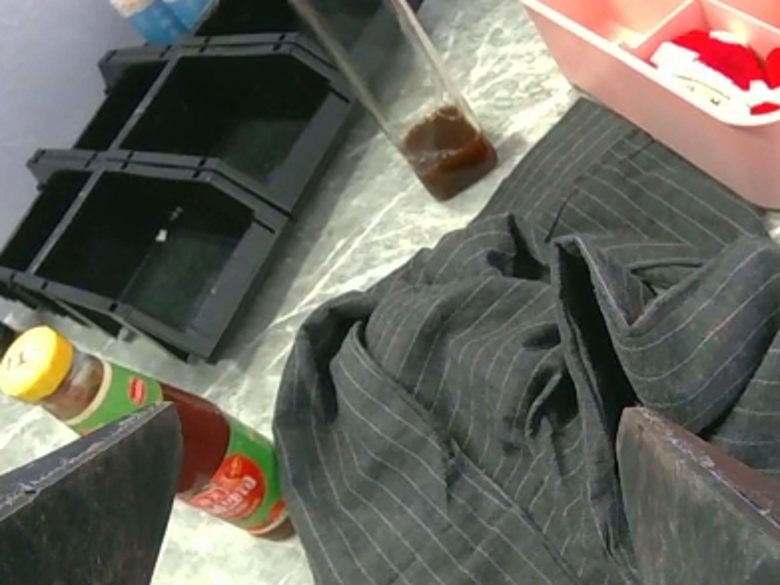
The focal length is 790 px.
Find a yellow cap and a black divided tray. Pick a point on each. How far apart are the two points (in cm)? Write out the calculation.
Yellow cap: at (36, 360), depth ≈ 33.7 cm
Black divided tray: at (152, 230), depth ≈ 67.2 cm
Gap across the image ≈ 11.7 cm
Depth gap = 67.2 - 33.7 = 33.5 cm
Distance = √(gap across the image² + depth gap²) = √(11.7² + 33.5²) = 35.5 cm
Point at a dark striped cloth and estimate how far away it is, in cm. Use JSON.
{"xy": [453, 396], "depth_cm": 41.4}
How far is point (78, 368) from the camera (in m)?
0.345
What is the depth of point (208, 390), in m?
0.561
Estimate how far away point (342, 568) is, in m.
0.379
